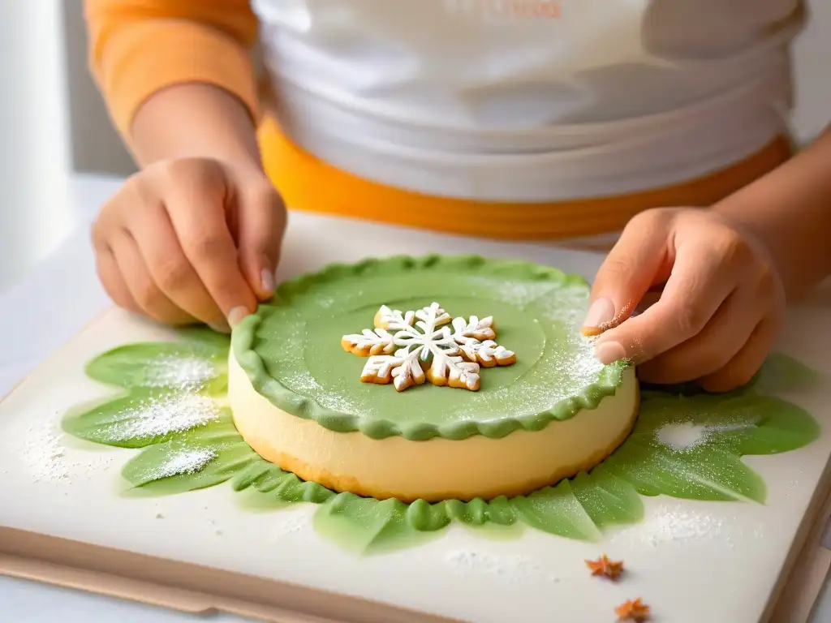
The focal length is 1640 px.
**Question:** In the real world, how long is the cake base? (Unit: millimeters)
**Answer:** 159

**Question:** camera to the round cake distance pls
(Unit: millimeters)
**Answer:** 737

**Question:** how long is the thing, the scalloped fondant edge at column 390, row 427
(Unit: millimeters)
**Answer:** 175

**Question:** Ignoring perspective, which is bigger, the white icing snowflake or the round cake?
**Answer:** round cake

